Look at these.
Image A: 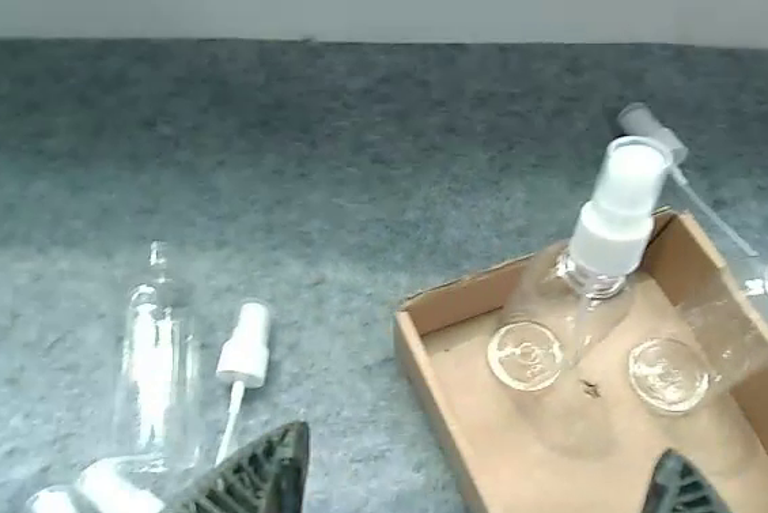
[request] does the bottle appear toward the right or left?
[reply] right
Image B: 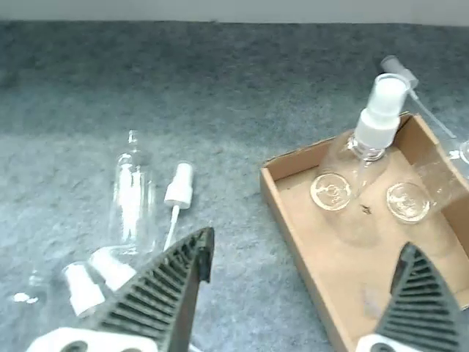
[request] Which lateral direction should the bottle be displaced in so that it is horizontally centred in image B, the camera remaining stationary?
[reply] left
